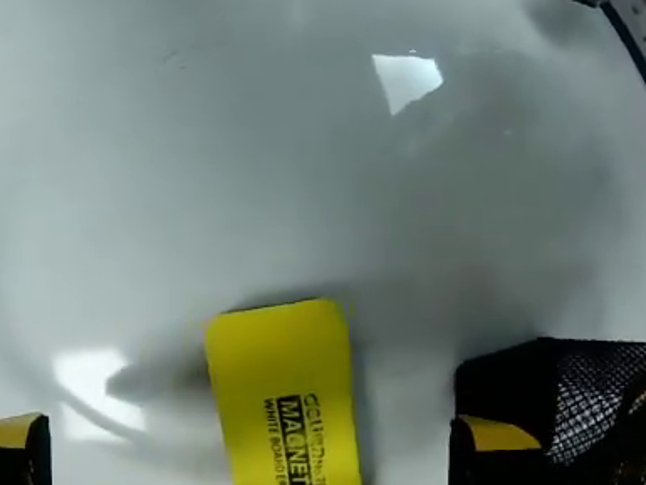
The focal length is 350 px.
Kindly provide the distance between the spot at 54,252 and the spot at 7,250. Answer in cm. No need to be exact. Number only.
3
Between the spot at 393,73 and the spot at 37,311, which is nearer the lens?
spot at 37,311
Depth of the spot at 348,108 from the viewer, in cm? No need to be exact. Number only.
17
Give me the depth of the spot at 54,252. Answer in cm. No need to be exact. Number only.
13
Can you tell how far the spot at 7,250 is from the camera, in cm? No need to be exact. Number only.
12
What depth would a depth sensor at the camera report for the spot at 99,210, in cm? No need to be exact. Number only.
14
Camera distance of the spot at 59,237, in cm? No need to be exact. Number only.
13
